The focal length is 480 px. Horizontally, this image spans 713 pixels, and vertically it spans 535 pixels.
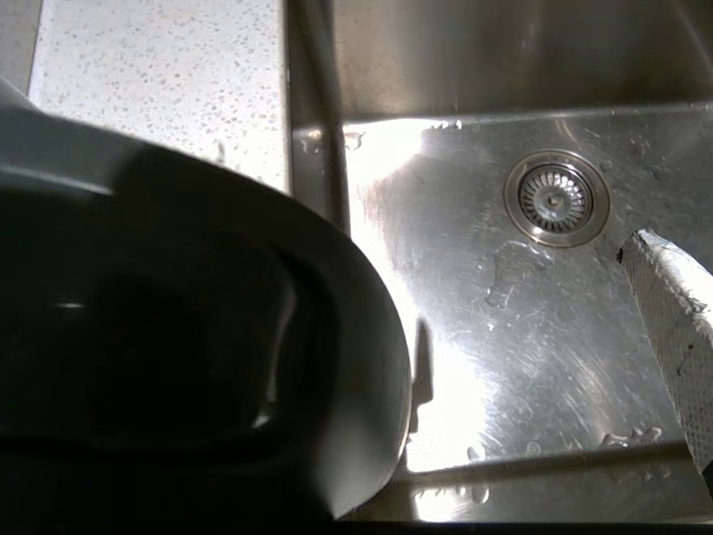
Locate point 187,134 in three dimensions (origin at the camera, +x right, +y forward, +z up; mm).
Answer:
(-100, 301, 79)

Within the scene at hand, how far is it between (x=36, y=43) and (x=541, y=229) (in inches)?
17.59

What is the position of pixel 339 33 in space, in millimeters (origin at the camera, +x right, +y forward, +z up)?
(-13, 400, 191)

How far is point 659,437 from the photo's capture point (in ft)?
1.42

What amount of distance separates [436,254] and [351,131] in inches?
6.43

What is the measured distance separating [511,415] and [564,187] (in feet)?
0.82

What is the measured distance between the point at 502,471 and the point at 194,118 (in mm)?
386

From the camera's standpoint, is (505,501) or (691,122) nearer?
(505,501)

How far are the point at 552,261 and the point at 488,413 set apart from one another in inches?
6.69

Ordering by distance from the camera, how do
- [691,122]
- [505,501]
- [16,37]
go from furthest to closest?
[691,122]
[505,501]
[16,37]

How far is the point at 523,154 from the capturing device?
0.52 metres

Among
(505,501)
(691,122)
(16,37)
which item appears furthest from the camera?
(691,122)

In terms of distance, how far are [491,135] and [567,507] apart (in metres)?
0.38

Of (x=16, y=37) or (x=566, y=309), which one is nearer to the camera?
(x=16, y=37)

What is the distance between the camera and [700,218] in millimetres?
487

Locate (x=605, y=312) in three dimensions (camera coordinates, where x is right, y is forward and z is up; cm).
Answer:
(25.4, 47.1, -4.6)

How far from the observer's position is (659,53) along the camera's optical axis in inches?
17.26

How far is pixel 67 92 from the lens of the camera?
0.31m

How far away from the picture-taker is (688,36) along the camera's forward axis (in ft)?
1.37

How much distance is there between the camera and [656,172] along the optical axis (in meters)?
0.50

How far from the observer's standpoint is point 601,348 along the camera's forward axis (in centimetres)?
46.1

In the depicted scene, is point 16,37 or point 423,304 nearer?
point 16,37

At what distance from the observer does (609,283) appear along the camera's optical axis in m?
0.48
